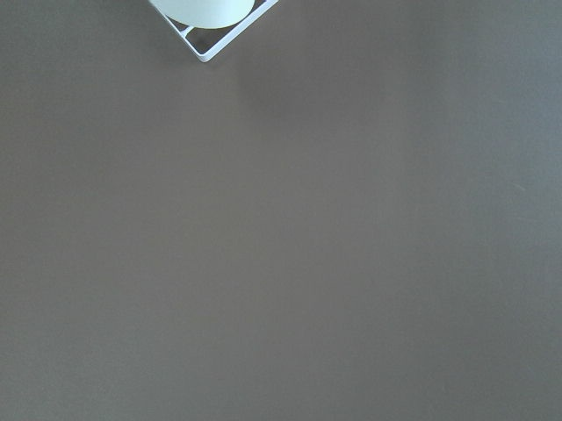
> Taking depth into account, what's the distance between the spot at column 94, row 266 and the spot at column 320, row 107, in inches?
Approximately 9.2 inches.
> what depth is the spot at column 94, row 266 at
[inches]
It's roughly 13.5 inches from the lens.
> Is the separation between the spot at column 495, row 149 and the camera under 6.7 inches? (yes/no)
no
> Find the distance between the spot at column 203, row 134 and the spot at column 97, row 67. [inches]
About 4.1 inches.
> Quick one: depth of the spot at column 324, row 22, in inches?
13.7 inches from the camera.
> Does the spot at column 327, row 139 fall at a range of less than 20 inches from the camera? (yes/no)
yes
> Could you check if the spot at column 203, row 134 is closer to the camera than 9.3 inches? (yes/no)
no
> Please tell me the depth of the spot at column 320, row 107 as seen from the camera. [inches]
Looks like 13.7 inches.
